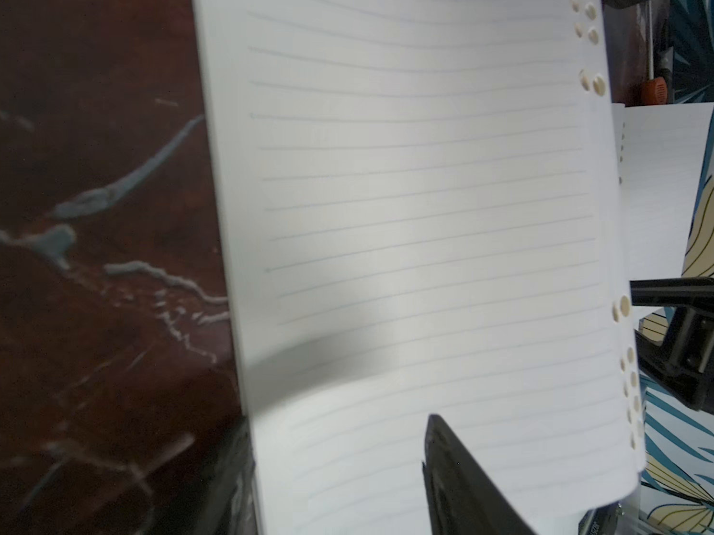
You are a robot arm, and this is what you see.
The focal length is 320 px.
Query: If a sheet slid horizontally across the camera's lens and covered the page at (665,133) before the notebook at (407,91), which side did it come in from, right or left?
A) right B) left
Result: A) right
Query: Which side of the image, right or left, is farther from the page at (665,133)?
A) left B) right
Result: A) left
